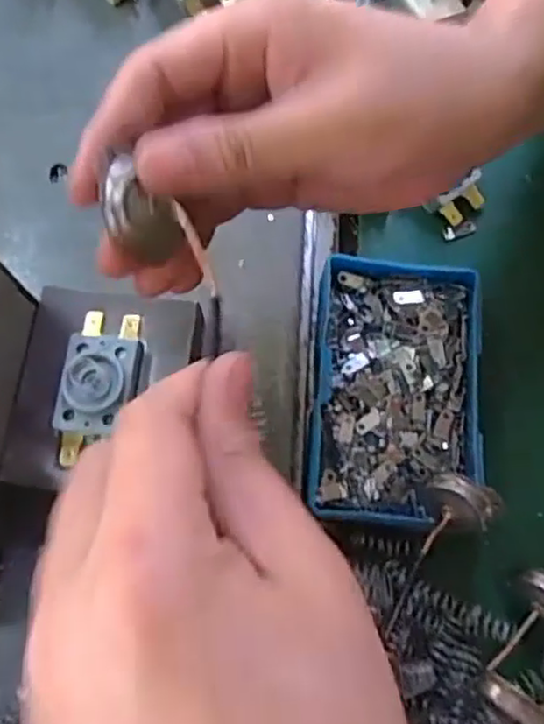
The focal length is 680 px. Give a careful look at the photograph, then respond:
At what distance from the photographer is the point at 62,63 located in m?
0.328

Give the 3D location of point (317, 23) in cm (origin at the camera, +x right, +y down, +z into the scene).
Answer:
(1.3, -9.9, 19.0)

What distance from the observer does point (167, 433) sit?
156 mm

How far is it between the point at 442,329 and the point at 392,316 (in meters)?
0.023

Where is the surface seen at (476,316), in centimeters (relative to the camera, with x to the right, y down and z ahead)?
(9.0, -2.3, 30.9)

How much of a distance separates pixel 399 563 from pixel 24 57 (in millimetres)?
302

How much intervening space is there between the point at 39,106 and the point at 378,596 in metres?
0.274

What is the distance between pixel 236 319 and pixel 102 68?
0.148 m

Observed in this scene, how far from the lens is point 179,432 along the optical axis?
0.157 meters

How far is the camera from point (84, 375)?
255 millimetres

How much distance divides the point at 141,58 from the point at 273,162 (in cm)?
4.8

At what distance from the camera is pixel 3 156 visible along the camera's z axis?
0.321 metres

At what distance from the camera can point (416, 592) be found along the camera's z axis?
0.290 metres

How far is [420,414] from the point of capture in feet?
1.020

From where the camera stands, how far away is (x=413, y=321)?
318 millimetres

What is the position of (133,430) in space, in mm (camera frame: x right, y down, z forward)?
(-33, 15, 158)

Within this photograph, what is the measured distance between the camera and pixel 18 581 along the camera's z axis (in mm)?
272

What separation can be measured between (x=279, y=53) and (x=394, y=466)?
183mm
